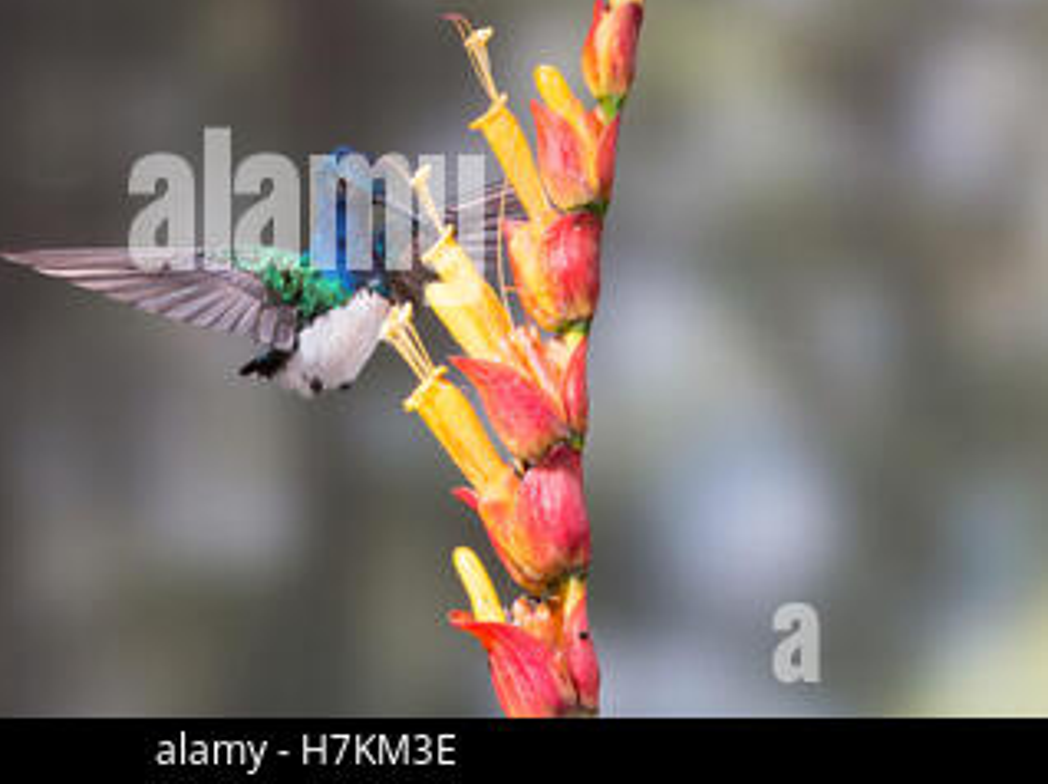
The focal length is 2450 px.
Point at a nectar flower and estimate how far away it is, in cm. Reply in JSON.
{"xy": [502, 126], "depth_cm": 42.6}
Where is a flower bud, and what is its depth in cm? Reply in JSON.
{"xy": [538, 522], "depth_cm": 39.7}
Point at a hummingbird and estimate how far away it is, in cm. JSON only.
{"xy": [288, 288], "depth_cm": 57.0}
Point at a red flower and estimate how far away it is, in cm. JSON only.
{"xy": [614, 28], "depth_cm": 40.3}
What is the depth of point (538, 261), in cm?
40.2
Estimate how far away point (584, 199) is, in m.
0.398
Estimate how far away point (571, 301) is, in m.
0.402
